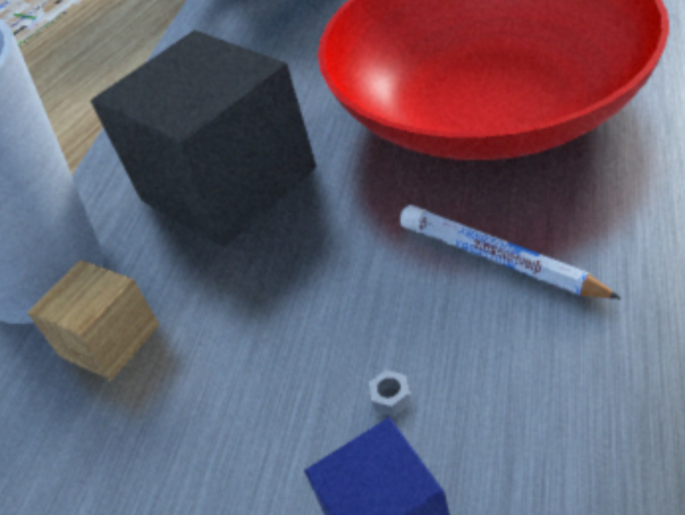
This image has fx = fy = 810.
Distance to the nut at pixel [395, 401] exceeds distance to the block at pixel [380, 488] by how much? In centimetres, please. Format: JSON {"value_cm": 4.5}
Quick one: the bowl at pixel [494, 50] or the cube at pixel [95, 318], which is farther out from the camera? Format: JSON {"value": "bowl"}
Depth to the pencil at pixel [506, 253], please. In centimetres, please. Format: JSON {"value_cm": 30.3}
In this photo, does the spot at [111, 367] lie less than 50 centimetres from the point the shot was taken from? Format: JSON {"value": true}
Please estimate how far the block at pixel [380, 488] lies from the nut at pixel [395, 401]. In centimetres, please. Format: JSON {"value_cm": 4.8}
